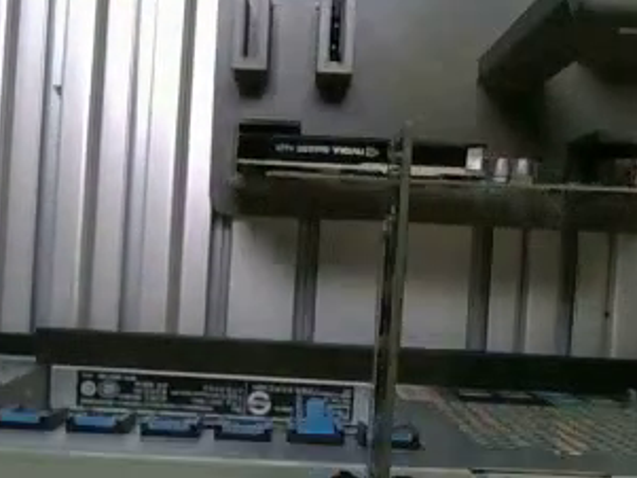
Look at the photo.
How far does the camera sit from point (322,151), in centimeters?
29.7
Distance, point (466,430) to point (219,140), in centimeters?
17.3
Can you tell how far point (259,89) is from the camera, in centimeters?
36.6
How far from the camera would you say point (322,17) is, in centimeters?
34.9
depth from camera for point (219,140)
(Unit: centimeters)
36.8
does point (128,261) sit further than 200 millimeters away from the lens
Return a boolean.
true
